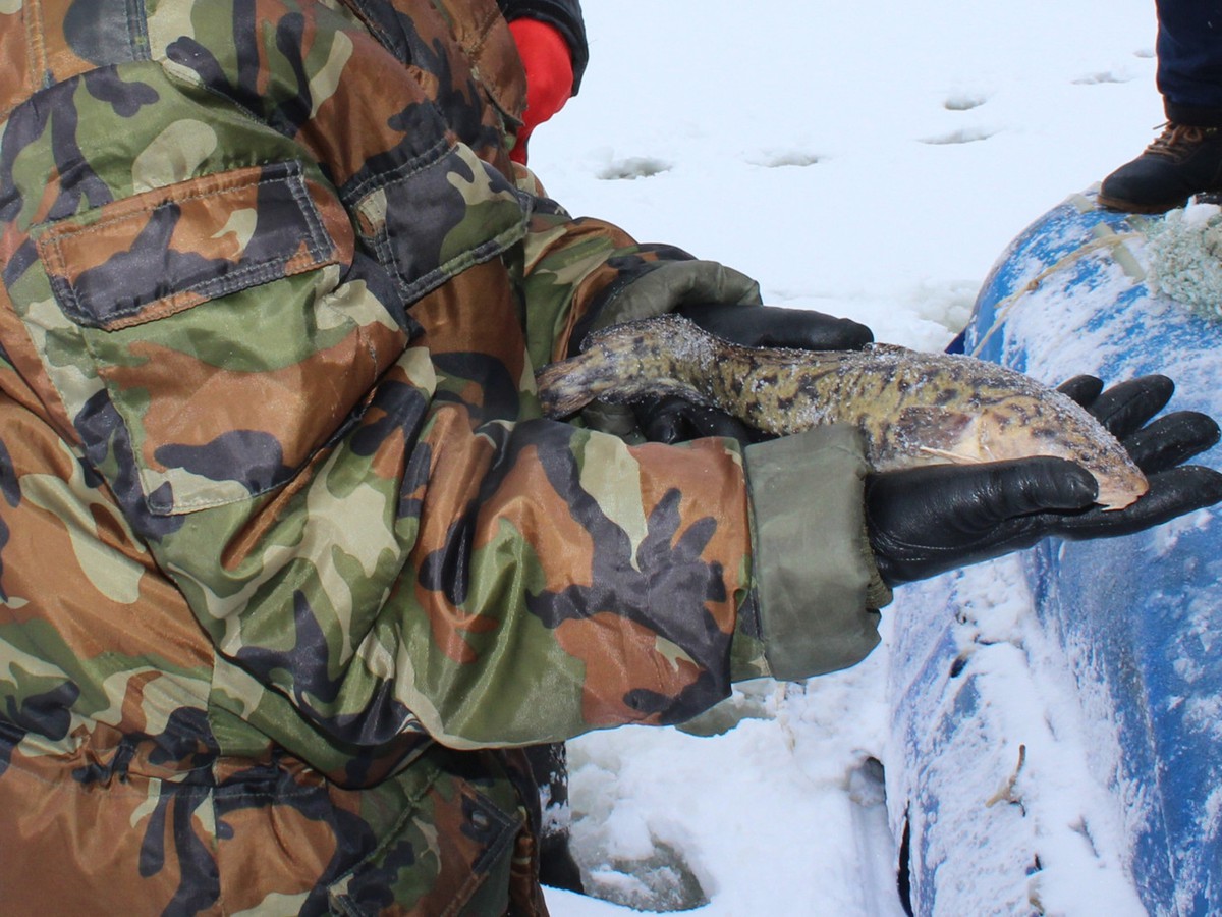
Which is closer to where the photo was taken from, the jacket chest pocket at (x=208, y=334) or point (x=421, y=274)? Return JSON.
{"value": "jacket chest pocket at (x=208, y=334)"}

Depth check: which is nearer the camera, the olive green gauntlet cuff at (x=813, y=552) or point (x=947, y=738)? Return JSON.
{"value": "olive green gauntlet cuff at (x=813, y=552)"}

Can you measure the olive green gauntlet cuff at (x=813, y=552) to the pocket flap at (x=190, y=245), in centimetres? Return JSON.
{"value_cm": 39.9}

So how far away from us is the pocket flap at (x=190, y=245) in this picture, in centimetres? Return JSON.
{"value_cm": 79.1}

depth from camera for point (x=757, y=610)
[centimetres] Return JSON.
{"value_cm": 84.9}

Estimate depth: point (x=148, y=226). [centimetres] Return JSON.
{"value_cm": 78.6}

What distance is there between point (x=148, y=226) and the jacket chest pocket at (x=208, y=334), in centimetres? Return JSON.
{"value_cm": 6.7}

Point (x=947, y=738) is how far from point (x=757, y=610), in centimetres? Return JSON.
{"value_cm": 44.2}

